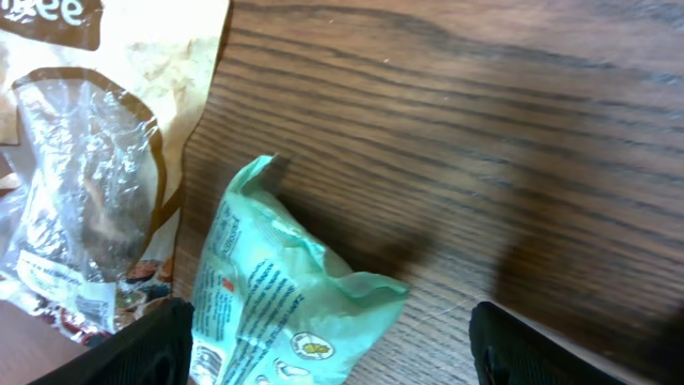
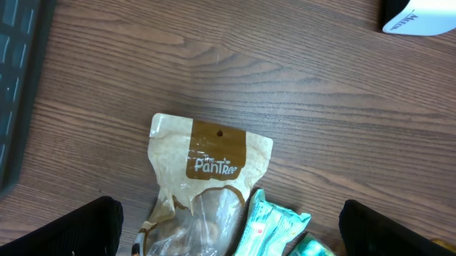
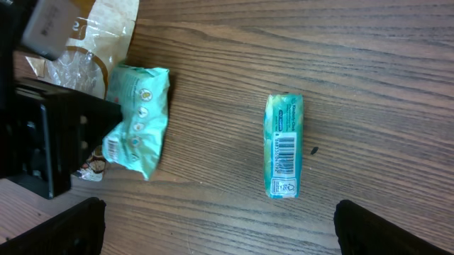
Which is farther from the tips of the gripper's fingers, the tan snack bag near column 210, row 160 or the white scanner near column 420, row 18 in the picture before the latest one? white scanner
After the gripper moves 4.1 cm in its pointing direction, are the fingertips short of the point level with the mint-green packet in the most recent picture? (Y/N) Y
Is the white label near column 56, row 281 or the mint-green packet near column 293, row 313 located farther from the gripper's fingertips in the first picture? white label
